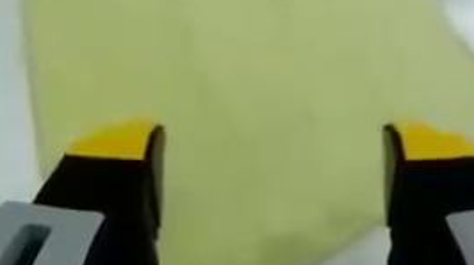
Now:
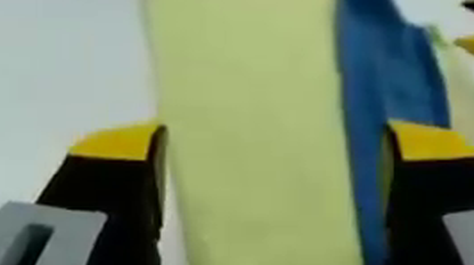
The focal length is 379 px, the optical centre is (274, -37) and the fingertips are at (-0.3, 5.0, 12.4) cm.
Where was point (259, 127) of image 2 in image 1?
[164, 45]
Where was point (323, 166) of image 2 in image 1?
[251, 98]
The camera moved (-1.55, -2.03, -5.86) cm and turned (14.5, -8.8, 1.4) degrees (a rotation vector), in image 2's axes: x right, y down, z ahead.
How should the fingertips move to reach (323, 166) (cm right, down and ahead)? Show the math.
Match in image 1: (251, 98)
Lens distortion: too large to triangulate
Depth ≈ 20.1 cm
Right of the camera ≈ 2.9 cm
Down from the camera ≈ 12.1 cm
From the fingertips = (right, down, depth) - fingertips = (2.9, 12.1, 20.1) - (-0.3, 5.0, 12.4) = (3.2, 7.1, 7.7) cm
Is that point where the fingertips would close? no
